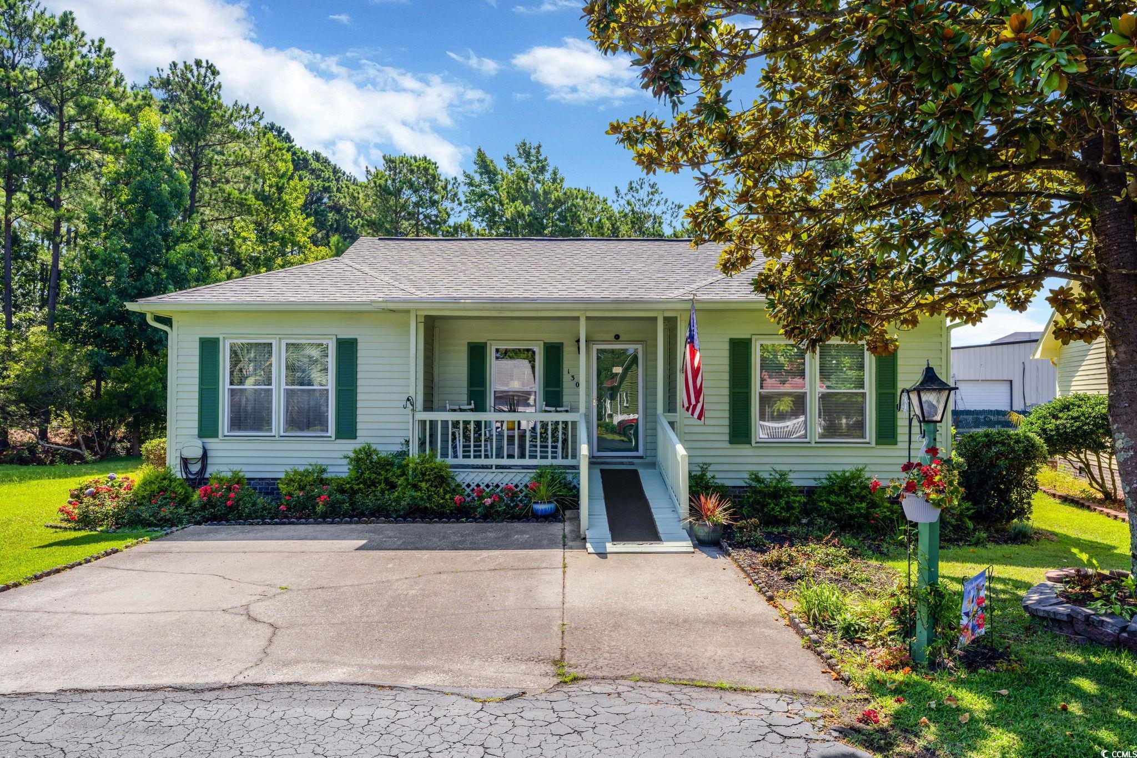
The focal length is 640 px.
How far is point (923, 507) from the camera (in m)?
4.426
